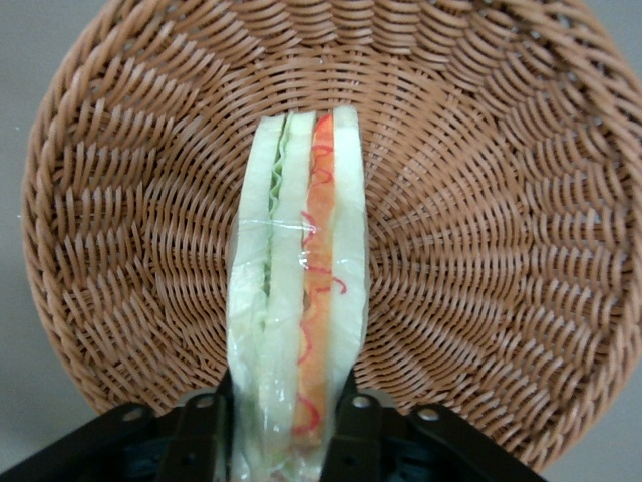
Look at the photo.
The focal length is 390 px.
[request] Which one is more in the foreground, the spot at pixel 582,413 or the spot at pixel 491,311?
[A] the spot at pixel 491,311 [B] the spot at pixel 582,413
[reply] B
[request] Let me know the depth of the basket at 502,231.
[A] 4.1 in [B] 1.1 in [C] 8.1 in [D] 2.1 in
[reply] C
[request] For this image, determine the depth of the spot at pixel 523,252.
[A] 17.9 in [B] 1.8 in [C] 3.9 in [D] 8.3 in
[reply] D
